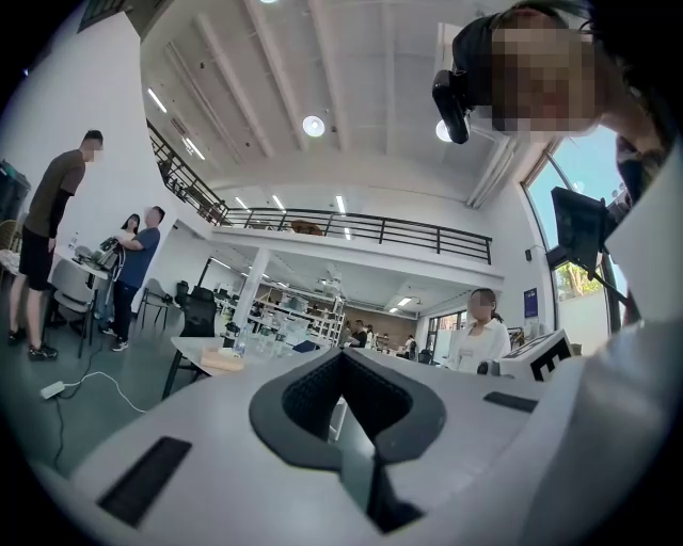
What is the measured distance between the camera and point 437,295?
4.459 metres

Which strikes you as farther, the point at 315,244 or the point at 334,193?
the point at 334,193

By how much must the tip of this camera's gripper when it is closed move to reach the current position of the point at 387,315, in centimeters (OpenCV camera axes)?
(217.0, 200.7, 685.8)

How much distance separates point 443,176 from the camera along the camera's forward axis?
3.733m

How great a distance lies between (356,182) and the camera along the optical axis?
13.710 feet

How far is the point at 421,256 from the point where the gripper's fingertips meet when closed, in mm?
3128

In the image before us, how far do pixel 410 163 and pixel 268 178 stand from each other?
4.626m

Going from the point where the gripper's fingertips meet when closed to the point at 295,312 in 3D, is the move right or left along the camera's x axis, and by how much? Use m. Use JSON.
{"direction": "left", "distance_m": 0.864}

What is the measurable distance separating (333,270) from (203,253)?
201.21 inches

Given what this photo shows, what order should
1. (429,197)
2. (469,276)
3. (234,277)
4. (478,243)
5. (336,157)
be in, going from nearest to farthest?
(469,276), (478,243), (429,197), (336,157), (234,277)

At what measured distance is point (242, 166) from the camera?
17.832 ft

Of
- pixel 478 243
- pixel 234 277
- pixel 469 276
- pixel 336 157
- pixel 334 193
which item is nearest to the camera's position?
pixel 469 276

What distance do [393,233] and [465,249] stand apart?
68.15 inches

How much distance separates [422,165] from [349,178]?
2186mm

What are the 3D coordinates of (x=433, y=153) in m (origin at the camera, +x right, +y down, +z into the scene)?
(2.641, -3.280, 3.564)

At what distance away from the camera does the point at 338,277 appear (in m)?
3.252

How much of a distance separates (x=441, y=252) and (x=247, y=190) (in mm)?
8091

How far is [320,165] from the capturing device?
180.21 inches

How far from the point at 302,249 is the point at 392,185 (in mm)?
2954

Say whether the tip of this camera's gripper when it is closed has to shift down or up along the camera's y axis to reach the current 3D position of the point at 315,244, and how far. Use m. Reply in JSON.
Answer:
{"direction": "up", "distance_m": 0.580}

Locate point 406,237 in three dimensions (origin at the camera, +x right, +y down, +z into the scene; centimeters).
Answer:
(147.7, -72.2, 340.4)

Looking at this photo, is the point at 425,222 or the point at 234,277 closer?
the point at 425,222

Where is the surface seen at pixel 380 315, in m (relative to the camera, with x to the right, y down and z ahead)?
(1.837, 2.056, 6.997)

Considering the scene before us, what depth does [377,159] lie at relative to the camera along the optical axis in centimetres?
425.5

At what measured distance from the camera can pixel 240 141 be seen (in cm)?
447.3

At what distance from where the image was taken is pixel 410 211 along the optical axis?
12.134 ft
